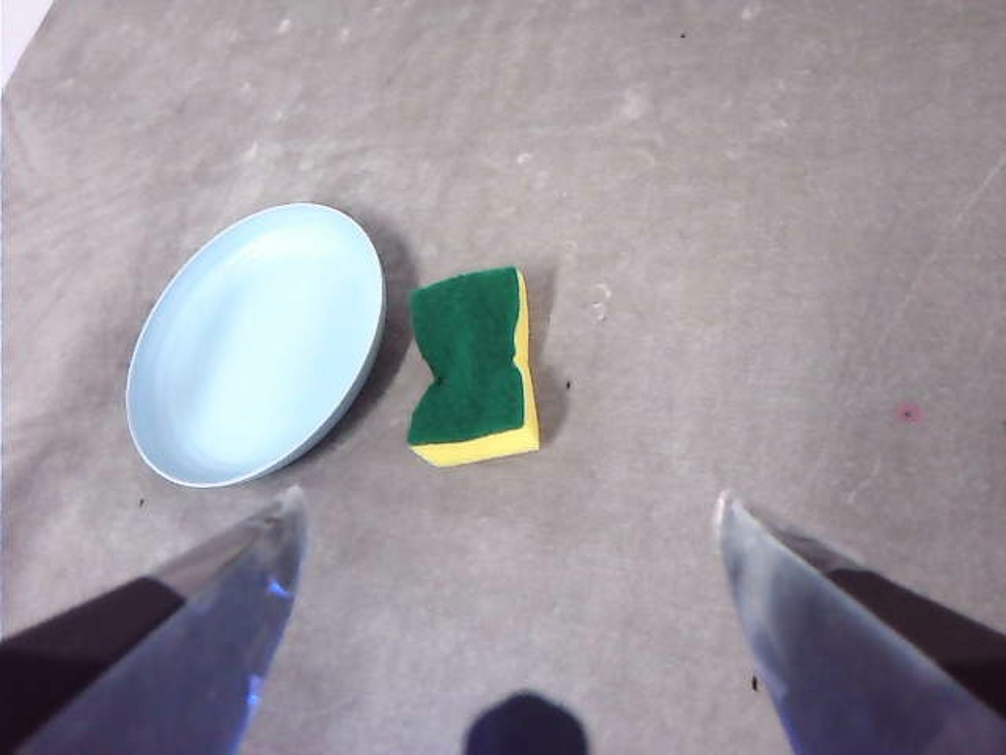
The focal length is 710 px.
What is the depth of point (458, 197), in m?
0.47
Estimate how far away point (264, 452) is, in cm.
43.8
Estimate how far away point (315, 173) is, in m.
0.54
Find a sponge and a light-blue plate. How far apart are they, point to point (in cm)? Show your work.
Sponge: pixel (477, 416), depth ≈ 35.4 cm
Light-blue plate: pixel (257, 346), depth ≈ 47.8 cm
Gap across the image ≈ 16.0 cm
Depth gap = 47.8 - 35.4 = 12.4 cm
Straight-line distance = √(gap across the image² + depth gap²) = √(16.0² + 12.4²) = 20.2 cm
